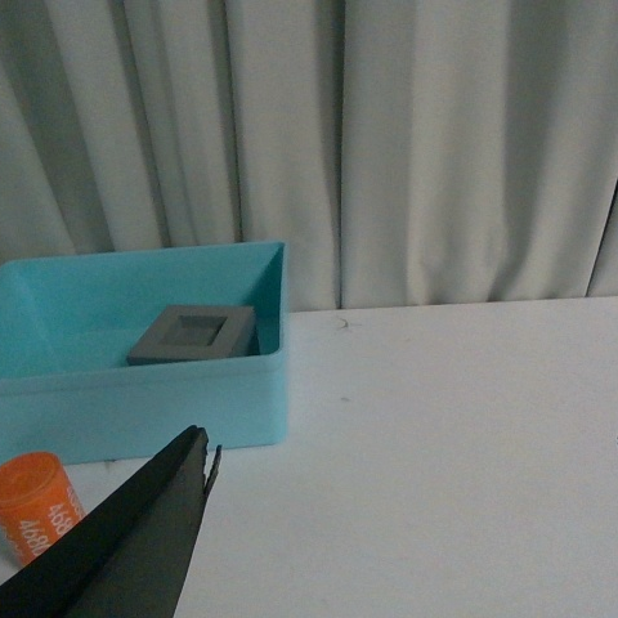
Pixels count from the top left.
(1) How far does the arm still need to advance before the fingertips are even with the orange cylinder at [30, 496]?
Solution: 5.4 inches
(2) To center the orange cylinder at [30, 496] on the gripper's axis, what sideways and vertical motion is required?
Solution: Left 8.1 inches, down 7.2 inches
